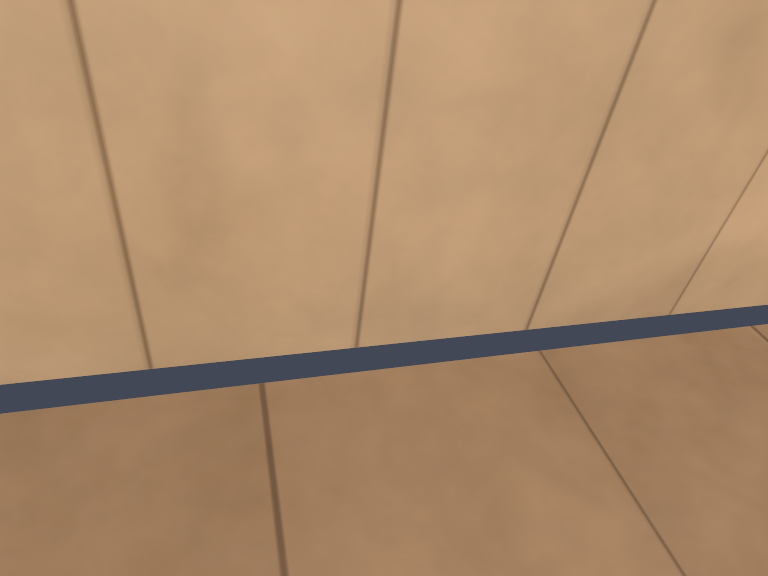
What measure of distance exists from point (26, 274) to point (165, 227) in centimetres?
16.8

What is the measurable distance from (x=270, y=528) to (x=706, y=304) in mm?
878

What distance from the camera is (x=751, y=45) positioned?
690mm

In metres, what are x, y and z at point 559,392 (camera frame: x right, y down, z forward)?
(0.269, 0.160, 0.838)

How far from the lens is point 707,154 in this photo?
0.789m

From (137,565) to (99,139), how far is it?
0.446m

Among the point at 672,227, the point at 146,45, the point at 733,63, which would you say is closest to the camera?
the point at 146,45

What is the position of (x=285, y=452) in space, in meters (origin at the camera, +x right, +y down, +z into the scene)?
(-0.126, 0.211, 0.701)

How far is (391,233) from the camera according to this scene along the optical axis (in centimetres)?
73.4

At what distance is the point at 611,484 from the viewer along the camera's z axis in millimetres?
722

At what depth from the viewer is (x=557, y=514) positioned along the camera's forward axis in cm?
67.9

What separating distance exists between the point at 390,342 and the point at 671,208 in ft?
1.578

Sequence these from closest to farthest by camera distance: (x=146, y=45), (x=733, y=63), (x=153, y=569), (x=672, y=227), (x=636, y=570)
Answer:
1. (x=146, y=45)
2. (x=153, y=569)
3. (x=636, y=570)
4. (x=733, y=63)
5. (x=672, y=227)

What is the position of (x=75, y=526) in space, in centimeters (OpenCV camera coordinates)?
(-33.8, 26.1, 59.9)

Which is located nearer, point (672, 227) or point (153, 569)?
point (153, 569)

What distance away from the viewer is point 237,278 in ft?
2.351

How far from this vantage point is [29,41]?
1.613 feet

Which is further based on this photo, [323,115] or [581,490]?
[581,490]

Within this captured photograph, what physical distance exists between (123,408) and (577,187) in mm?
686

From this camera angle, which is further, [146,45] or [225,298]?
[225,298]

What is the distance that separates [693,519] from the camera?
69.6 centimetres

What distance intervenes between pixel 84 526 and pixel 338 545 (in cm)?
27.9

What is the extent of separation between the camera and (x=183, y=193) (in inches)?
24.49
